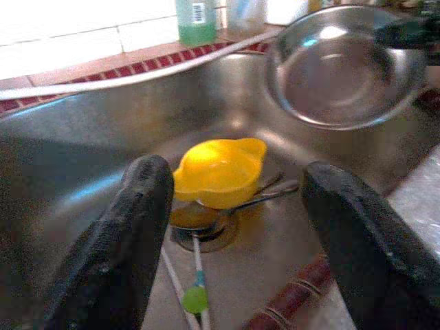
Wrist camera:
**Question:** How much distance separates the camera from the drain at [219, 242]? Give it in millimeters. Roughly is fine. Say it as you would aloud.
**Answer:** Three hundred forty-three millimetres

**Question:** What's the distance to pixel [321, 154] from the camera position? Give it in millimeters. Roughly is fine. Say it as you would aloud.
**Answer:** Four hundred twelve millimetres

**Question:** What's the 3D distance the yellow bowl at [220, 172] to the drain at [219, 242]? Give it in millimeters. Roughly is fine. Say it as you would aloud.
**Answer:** Ninety-two millimetres

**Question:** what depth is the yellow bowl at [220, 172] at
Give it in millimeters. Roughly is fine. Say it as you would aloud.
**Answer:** Three hundred seventy-six millimetres

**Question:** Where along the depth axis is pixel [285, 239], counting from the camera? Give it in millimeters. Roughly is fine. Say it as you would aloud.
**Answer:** Three hundred forty-four millimetres

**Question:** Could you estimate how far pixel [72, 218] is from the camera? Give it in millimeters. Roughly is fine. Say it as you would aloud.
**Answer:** Three hundred fifty-three millimetres

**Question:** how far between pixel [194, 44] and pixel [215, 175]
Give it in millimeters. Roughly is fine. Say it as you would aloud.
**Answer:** Two hundred seventeen millimetres

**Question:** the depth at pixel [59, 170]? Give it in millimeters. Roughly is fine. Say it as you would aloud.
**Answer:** Three hundred forty-six millimetres

